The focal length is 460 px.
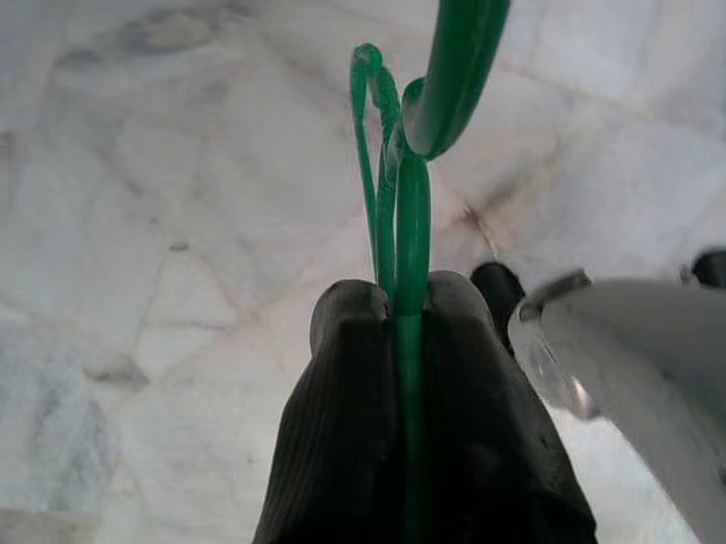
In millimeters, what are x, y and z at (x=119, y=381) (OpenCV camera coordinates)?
(-389, 175, 717)

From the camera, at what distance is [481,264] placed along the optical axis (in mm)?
637

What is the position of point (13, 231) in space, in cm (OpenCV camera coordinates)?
(-60.8, -6.6, 78.2)

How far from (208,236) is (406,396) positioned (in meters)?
0.68

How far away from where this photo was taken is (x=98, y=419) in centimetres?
72.0

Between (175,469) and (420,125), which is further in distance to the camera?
(175,469)

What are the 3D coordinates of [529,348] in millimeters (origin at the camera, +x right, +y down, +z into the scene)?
(118, 57, 334)

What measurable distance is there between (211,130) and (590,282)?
23.82 inches

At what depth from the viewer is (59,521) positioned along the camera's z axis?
2.404 feet

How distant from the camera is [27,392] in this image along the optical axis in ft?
2.42

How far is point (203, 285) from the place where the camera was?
69.8 centimetres

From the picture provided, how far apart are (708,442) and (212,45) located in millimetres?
778

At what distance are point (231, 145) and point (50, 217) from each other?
357mm

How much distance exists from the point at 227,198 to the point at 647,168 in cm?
58.9

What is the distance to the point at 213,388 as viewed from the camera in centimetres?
69.4

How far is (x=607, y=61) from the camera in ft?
2.01

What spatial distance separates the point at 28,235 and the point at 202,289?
34.5 centimetres

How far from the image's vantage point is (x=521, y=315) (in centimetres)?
34.4

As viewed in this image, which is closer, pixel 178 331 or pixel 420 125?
pixel 420 125

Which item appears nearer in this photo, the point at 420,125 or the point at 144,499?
the point at 420,125

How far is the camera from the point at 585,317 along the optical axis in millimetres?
244
